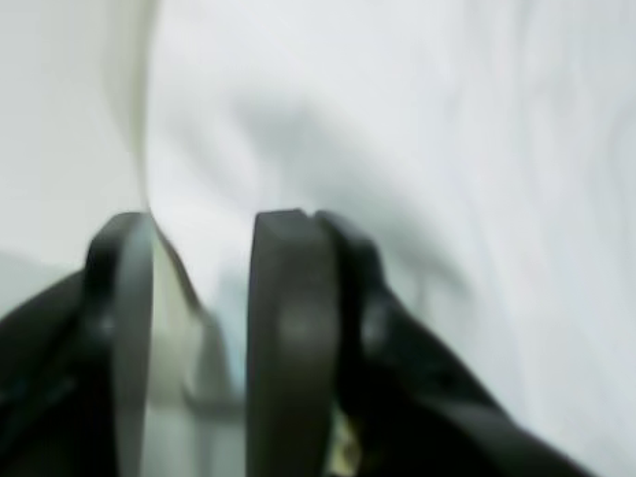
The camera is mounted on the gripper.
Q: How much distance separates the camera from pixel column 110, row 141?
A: approx. 6 inches
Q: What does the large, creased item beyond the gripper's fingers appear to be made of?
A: It appears to be made of fabric.
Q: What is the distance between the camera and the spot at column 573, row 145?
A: approx. 10 inches
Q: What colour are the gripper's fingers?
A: Black or dark grey
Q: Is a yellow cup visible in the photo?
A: No, there is no yellow cup in view.
